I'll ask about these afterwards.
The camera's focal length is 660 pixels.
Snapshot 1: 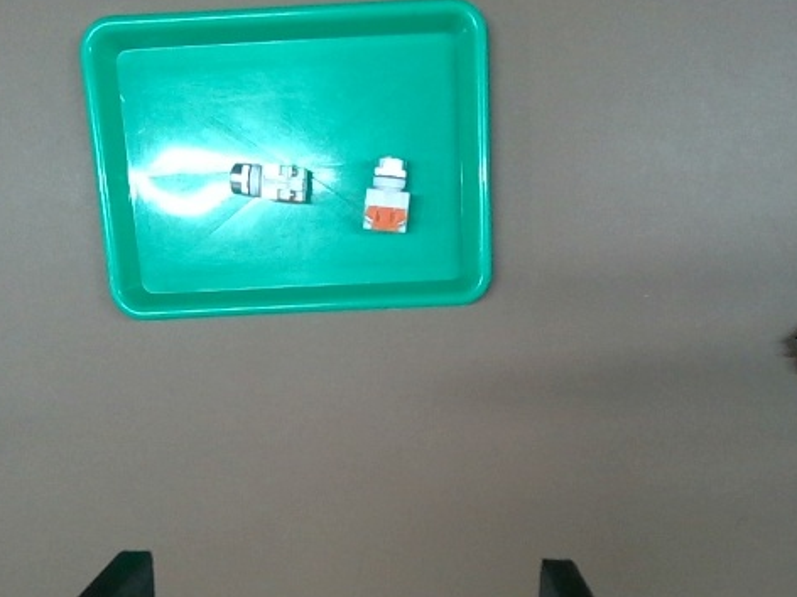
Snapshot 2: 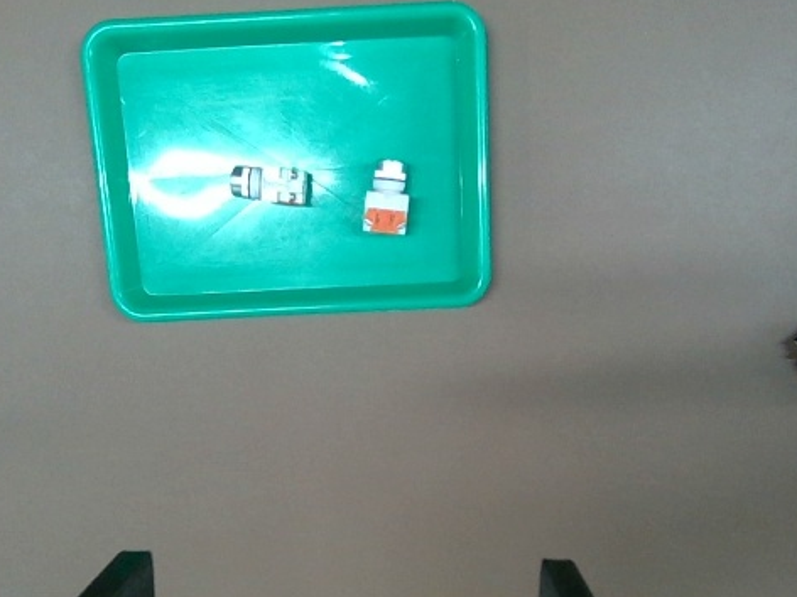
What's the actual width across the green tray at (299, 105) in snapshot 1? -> 33.7 centimetres.
